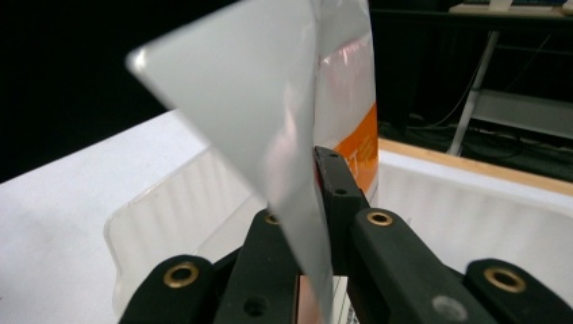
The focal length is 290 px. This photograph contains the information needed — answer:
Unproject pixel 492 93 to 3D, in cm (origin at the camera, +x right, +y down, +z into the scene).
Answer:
(95.3, -31.3, 134.5)

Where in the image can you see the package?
(270, 135)

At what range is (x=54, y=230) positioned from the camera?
0.912 ft

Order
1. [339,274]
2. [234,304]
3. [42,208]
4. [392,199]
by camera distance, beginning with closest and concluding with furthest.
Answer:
1. [234,304]
2. [339,274]
3. [392,199]
4. [42,208]

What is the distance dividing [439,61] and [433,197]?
1.665 meters

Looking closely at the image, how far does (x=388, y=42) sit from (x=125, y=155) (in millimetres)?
1457

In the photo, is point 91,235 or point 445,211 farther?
point 91,235

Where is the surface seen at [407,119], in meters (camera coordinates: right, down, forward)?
(0.650, -0.226, 1.568)

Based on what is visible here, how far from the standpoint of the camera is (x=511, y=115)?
4.415 feet

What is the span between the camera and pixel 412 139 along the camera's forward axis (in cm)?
176.4

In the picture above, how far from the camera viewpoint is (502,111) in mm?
1358

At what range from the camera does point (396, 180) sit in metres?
0.190

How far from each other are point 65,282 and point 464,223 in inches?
11.54

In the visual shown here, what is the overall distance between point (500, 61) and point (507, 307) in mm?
1690

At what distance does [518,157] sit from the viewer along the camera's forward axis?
5.207 ft

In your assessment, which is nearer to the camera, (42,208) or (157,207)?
(157,207)

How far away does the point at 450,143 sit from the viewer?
1.703m

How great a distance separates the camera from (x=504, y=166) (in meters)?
1.519
